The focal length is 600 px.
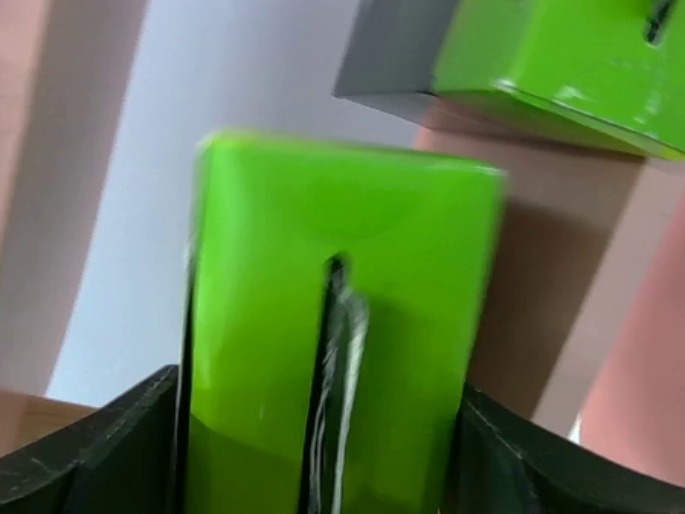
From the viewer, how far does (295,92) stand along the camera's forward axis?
1.414 ft

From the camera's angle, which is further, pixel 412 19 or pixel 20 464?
pixel 412 19

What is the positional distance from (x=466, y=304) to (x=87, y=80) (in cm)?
14.4

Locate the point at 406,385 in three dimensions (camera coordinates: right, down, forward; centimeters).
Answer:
(1.2, 2.4, 11.4)

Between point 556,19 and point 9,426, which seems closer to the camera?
point 556,19

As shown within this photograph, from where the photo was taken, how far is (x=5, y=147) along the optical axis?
0.129 m

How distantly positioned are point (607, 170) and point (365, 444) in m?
0.114

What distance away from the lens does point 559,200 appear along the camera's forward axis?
19.6 cm

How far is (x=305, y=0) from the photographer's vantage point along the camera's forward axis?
1.365ft

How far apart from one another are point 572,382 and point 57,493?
0.148 metres

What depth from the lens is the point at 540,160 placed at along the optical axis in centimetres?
21.1

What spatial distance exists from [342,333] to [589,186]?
10.9cm

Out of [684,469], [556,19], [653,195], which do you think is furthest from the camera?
[684,469]

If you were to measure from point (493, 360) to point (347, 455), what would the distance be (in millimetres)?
103

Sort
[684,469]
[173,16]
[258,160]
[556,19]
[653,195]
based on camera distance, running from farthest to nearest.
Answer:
[173,16] > [684,469] > [653,195] > [556,19] > [258,160]

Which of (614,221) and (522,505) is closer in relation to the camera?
(522,505)

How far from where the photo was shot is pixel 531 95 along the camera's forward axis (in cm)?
13.7

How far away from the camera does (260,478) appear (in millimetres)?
114

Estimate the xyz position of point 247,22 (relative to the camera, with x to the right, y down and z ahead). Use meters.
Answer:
(-0.064, -0.158, 0.411)

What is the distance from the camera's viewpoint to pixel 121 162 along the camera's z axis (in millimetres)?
418

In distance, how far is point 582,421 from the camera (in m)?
0.386

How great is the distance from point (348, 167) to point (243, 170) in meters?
0.019

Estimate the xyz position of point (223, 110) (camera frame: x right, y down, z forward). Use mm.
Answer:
(-84, -102, 423)
